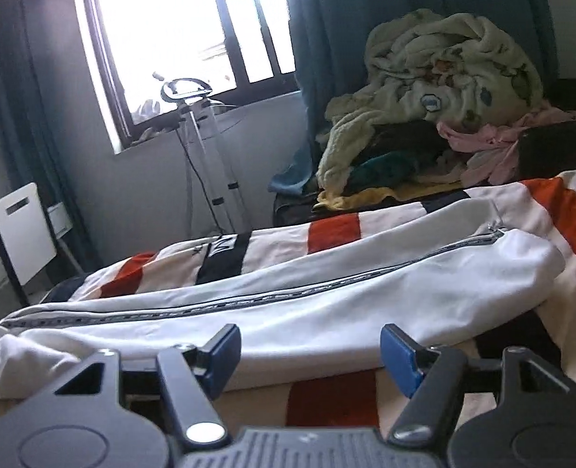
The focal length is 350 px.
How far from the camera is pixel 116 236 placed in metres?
1.948

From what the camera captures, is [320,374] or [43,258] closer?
[320,374]

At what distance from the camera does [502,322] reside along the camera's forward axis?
329 millimetres

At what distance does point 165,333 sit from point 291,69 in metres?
1.603

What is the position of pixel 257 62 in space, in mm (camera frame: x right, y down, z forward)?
(-173, -913, 1725)

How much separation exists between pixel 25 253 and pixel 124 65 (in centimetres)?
118.5

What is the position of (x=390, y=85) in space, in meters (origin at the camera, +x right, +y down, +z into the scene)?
(0.418, -0.624, 1.341)

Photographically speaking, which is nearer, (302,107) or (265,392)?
(265,392)

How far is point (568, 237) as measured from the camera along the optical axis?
1.354 ft

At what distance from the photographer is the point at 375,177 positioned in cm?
122.9

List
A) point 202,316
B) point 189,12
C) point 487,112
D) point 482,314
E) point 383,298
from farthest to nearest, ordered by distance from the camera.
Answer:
point 189,12, point 487,112, point 202,316, point 383,298, point 482,314

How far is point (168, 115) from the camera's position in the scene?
1.769m

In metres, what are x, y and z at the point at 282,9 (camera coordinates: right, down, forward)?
(-0.047, -1.182, 1.589)

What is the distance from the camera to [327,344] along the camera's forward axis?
13.71 inches

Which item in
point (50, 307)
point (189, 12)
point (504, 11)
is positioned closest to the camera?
point (50, 307)

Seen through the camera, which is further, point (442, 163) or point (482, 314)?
point (442, 163)

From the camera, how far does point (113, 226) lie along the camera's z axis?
193.1 centimetres

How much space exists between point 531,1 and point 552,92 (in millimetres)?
523

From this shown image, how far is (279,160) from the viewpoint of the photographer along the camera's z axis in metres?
1.742

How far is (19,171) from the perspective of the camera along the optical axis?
167.1cm

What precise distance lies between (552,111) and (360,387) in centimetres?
134.7

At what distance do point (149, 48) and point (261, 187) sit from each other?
105.1 cm

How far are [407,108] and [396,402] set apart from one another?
4.009ft
